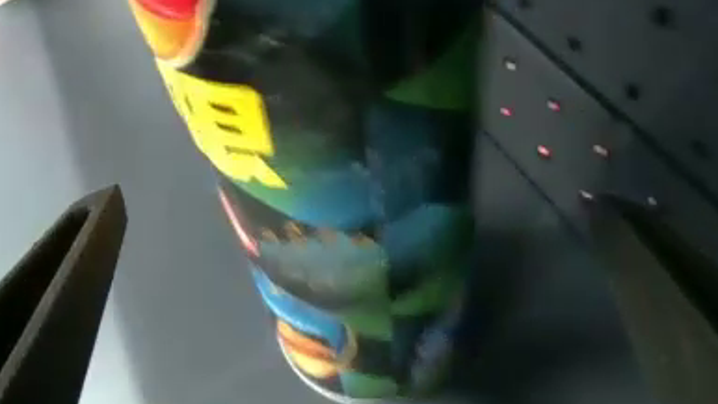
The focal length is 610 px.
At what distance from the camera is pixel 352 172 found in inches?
4.44

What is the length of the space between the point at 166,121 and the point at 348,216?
0.727ft

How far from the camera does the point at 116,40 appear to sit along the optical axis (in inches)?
14.11

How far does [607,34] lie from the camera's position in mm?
193

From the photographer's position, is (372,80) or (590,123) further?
(590,123)

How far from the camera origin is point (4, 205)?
0.288m

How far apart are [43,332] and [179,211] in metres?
0.202

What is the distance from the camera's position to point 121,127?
31.5cm

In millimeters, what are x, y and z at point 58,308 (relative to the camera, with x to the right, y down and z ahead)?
(-45, 16, 87)

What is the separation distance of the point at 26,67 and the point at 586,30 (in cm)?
30.7

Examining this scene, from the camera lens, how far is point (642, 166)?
0.204m

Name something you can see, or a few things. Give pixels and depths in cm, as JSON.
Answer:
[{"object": "upright chip can", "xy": [322, 134], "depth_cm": 10.5}]

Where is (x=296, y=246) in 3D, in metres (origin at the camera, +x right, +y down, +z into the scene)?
(-0.014, 0.010, 0.131)

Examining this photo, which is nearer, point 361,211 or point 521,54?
point 361,211

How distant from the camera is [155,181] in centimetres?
29.1

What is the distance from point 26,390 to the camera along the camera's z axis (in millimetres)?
78

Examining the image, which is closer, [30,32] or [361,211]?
[361,211]

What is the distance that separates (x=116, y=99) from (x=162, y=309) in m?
0.138
